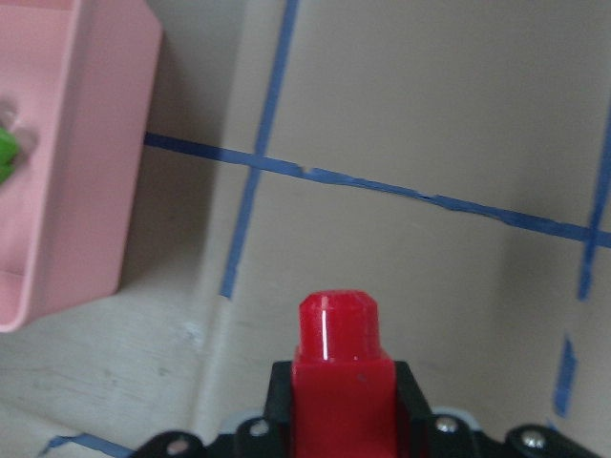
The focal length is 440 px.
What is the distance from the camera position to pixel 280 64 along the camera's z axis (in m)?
0.330

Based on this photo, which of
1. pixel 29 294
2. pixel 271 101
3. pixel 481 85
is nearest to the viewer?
pixel 29 294

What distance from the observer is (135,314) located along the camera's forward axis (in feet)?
1.116

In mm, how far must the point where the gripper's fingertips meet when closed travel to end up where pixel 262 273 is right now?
174

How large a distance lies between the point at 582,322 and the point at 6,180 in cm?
44.4

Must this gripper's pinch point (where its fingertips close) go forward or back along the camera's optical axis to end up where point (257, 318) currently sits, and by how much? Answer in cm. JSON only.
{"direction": "forward", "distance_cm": 16.5}

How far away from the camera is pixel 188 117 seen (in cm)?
34.0

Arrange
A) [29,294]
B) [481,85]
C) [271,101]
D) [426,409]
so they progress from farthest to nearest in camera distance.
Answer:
[271,101] → [481,85] → [29,294] → [426,409]

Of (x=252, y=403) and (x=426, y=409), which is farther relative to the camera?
(x=252, y=403)

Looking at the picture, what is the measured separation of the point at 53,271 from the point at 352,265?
189 mm

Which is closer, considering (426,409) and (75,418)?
(426,409)

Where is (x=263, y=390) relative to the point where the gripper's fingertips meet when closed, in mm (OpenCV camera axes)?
(-43, 60, 162)

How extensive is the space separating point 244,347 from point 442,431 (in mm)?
233

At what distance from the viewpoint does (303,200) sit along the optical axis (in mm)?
323

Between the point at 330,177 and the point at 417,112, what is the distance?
7.6 cm

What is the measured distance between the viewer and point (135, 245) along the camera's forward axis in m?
0.343

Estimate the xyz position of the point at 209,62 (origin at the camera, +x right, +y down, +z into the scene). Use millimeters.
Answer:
(-75, -127, 339)

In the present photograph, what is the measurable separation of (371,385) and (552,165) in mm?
236

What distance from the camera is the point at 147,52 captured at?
1.078 feet

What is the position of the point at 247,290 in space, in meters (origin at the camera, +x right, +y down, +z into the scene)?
(-0.044, 0.045, 0.327)

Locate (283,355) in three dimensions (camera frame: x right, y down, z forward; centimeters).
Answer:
(-1.8, 9.1, 32.1)

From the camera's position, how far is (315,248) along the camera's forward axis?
12.62 inches

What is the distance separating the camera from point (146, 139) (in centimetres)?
34.4

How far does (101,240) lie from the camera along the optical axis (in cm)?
30.9

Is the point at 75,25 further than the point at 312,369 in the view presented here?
Yes

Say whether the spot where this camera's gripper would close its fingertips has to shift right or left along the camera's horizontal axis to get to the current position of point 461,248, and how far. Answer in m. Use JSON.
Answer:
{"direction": "right", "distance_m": 0.094}

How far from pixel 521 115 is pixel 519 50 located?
46 millimetres
